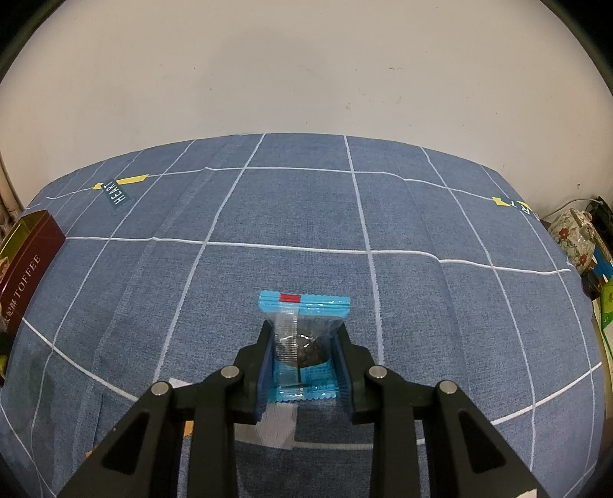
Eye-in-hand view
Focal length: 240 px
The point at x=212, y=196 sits 0.219 meters from the camera.
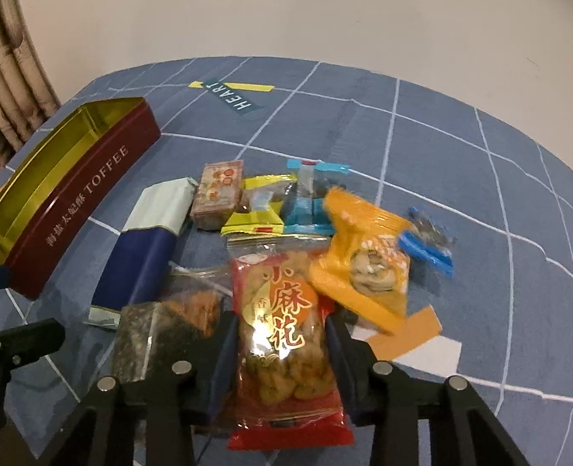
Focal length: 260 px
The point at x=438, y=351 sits 0.125 meters from the camera.
